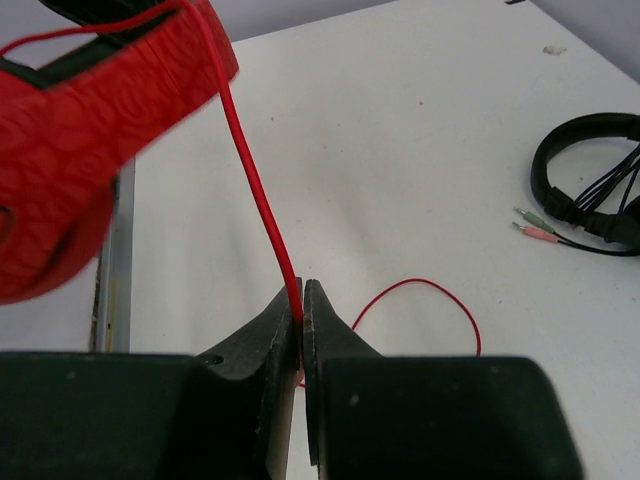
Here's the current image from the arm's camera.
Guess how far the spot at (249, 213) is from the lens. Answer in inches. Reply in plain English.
About 18.9 inches.
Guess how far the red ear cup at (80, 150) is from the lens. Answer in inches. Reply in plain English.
About 4.7 inches.
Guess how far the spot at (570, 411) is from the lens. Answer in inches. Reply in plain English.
About 12.5 inches.
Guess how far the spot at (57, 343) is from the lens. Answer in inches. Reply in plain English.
About 16.1 inches.
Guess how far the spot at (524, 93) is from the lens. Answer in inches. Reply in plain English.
About 21.4 inches.
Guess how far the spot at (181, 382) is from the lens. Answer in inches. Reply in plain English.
About 1.3 inches.
